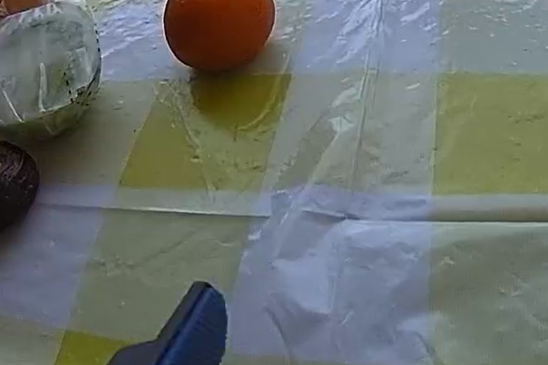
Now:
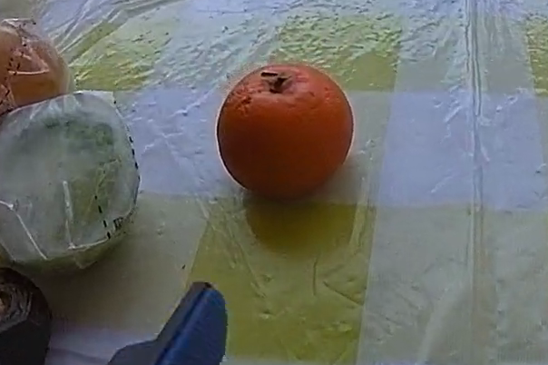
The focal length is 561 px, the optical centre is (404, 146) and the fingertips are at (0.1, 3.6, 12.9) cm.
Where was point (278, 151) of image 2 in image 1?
[210, 30]
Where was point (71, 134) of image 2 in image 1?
[49, 31]
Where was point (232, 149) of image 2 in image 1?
[174, 32]
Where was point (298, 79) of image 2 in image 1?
out of view
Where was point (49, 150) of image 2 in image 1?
[32, 43]
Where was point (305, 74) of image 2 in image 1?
out of view
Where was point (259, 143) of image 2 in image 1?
[194, 24]
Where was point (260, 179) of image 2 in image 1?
[197, 56]
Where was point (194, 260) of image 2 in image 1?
[143, 125]
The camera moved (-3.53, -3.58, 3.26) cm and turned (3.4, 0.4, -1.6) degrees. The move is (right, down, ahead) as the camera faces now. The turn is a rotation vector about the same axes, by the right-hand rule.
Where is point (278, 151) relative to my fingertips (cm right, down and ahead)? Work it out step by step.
Same point in image 1: (210, 30)
Lens distortion: too large to triangulate
Depth ≈ 16.7 cm
Right of the camera = (x − centre x) × depth ÷ focal length = (278 − 404) × 16.7 ÷ 561 = -3.8 cm
Down from the camera = (y − centre y) × depth ÷ focal length = (151 − 146) × 16.7 ÷ 561 = 0.1 cm
From the fingertips = (right, down, depth) − fingertips = (-3.8, 0.1, 16.7) − (0.1, 3.6, 12.9) = (-3.9, -3.5, 3.8) cm
Between the fingers? no
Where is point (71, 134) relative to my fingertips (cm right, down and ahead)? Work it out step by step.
Same point in image 1: (49, 31)
Lens distortion: too large to triangulate
Depth ≈ 16.1 cm
Right of the camera ≈ -11.0 cm
Down from the camera ≈ -0.4 cm
From the fingertips = (right, down, depth) − fingertips = (-11.0, -0.4, 16.1) − (0.1, 3.6, 12.9) = (-11.1, -4.0, 3.2) cm
Between the fingers? no
